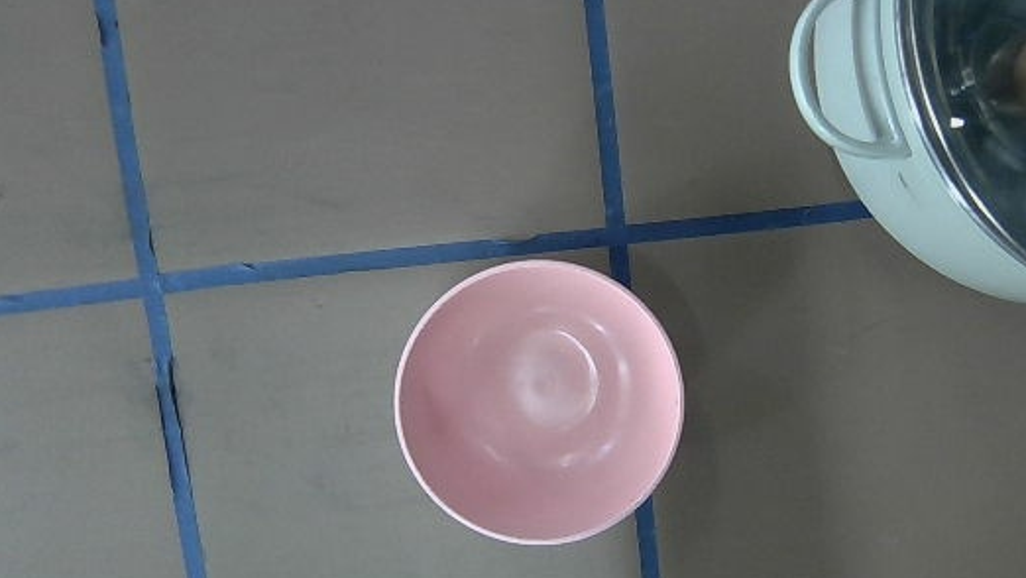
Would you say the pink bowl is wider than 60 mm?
yes

